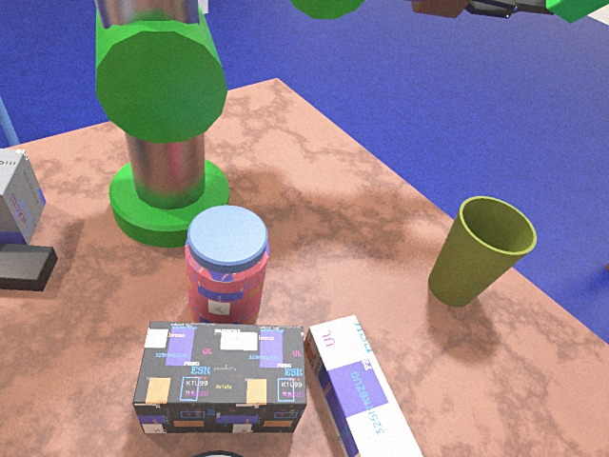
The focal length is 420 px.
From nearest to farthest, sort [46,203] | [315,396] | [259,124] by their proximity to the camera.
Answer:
1. [315,396]
2. [46,203]
3. [259,124]

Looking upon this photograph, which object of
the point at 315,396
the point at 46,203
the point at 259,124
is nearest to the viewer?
the point at 315,396

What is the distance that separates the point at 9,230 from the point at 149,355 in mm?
222

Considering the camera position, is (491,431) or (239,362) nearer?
(239,362)

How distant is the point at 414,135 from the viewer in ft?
6.786

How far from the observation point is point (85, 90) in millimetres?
1872

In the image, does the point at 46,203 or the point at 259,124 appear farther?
the point at 259,124

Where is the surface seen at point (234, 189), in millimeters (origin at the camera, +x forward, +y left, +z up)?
(536, 89, 49)

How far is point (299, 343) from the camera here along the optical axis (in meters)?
0.335

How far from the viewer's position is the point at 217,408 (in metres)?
0.302

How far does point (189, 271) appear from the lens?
34.6 centimetres

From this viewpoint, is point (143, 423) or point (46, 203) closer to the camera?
point (143, 423)

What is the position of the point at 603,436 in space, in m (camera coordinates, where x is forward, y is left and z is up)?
(0.398, -0.283, -0.197)

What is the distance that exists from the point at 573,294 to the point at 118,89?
5.560ft

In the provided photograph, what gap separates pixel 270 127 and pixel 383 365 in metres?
0.390

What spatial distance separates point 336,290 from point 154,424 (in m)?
0.219

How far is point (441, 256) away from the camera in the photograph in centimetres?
45.0

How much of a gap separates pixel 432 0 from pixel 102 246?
432 mm

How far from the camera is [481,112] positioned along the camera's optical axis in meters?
2.333

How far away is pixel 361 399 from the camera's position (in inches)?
13.53

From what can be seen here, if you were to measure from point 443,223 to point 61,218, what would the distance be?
0.463 m

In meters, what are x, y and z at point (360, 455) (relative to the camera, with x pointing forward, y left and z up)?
(0.318, -0.042, -0.172)

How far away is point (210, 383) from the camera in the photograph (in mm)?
303
